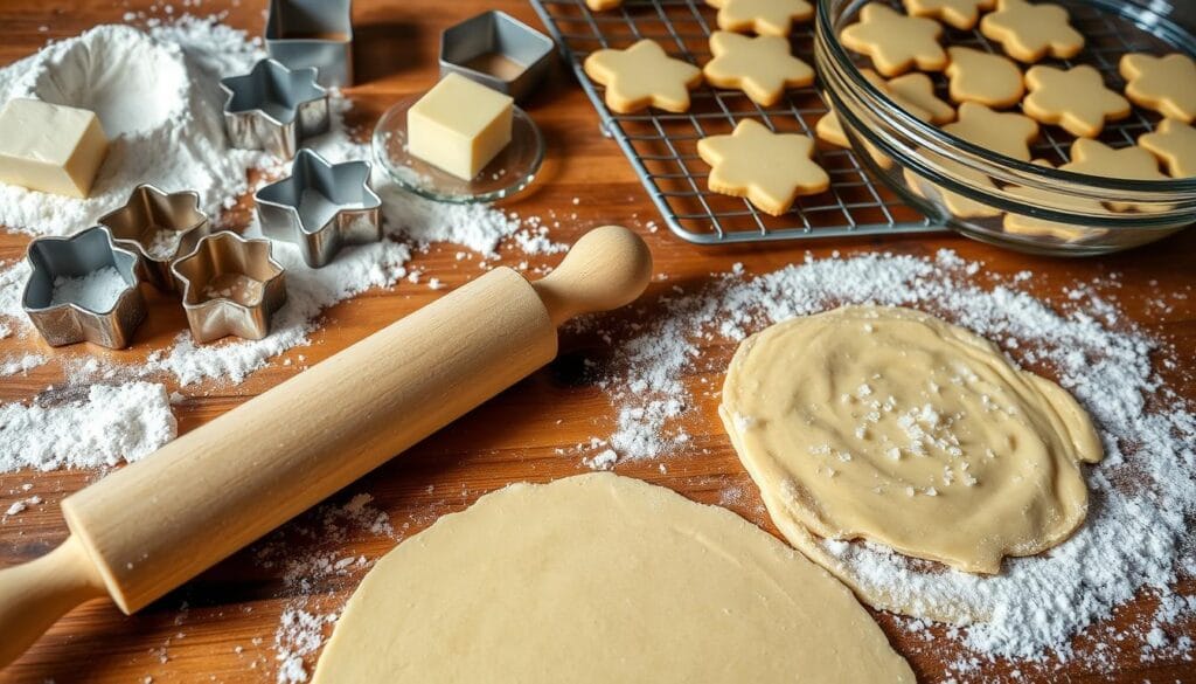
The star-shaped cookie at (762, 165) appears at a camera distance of 776 mm.
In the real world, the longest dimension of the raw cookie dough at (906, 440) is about 188 mm.
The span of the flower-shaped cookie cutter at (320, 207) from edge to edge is 66 mm.
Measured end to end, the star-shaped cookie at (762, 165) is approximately 76 mm.
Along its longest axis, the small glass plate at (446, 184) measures 92 mm.
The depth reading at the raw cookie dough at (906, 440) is 683 mm.
